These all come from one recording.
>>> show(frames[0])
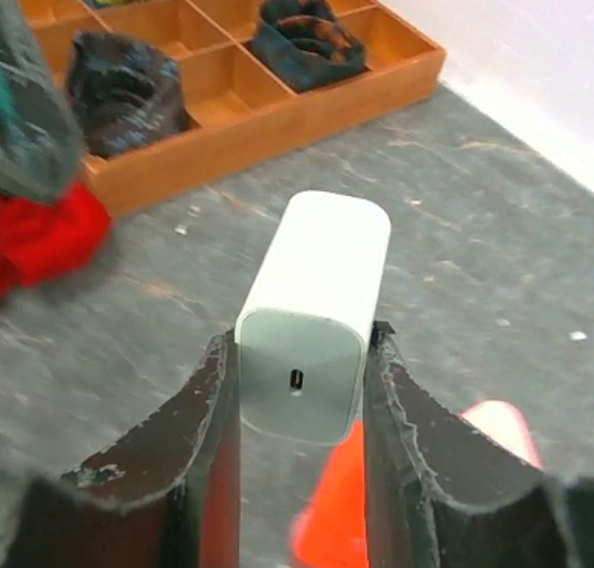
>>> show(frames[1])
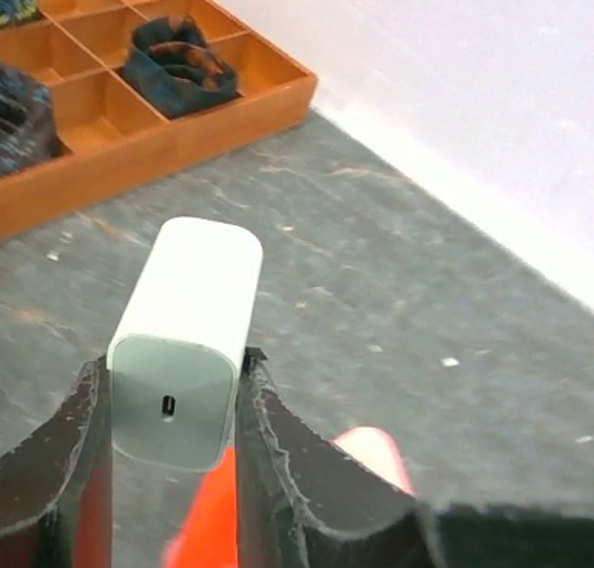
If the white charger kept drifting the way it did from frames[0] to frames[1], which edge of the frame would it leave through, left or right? left
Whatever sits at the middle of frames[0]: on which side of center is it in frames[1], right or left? left
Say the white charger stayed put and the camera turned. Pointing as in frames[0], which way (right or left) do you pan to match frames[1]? right
